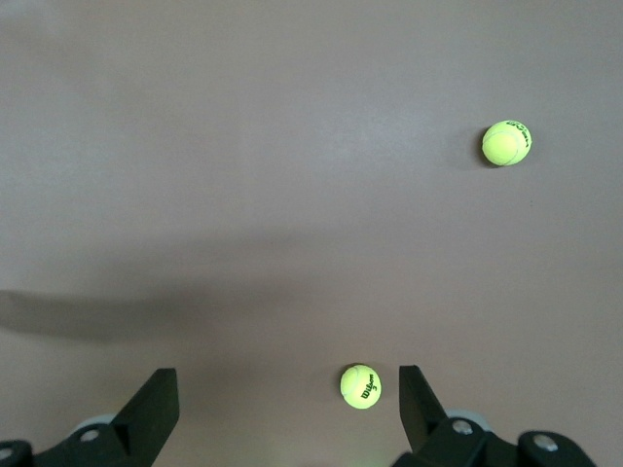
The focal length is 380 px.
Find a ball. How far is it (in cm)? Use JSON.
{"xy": [507, 141], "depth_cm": 53.9}
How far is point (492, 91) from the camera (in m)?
0.584
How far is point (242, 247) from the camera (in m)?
0.635
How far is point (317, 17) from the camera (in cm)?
57.2
